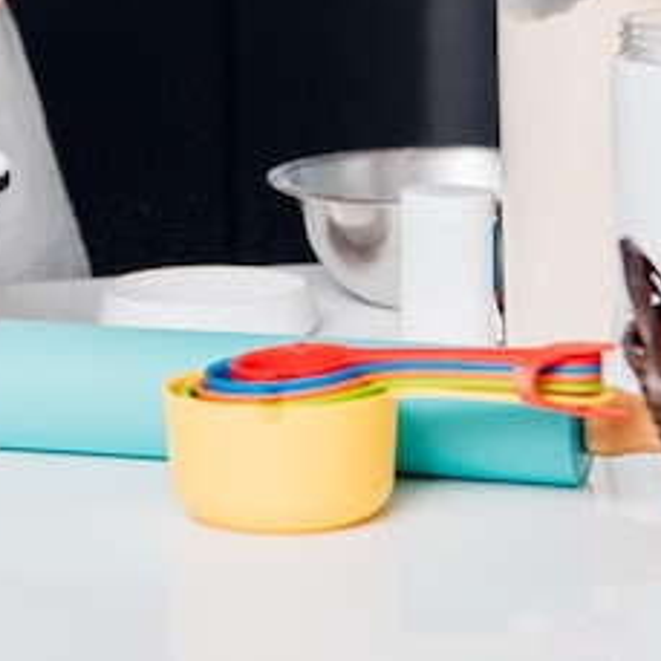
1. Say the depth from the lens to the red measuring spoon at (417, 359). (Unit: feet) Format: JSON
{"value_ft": 5.1}
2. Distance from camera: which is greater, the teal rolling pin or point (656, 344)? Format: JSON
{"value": "teal rolling pin"}
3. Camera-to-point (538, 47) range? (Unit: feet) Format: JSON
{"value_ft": 5.6}
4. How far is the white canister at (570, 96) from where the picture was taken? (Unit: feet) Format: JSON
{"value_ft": 5.6}
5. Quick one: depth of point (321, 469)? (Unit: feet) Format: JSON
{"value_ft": 5.0}
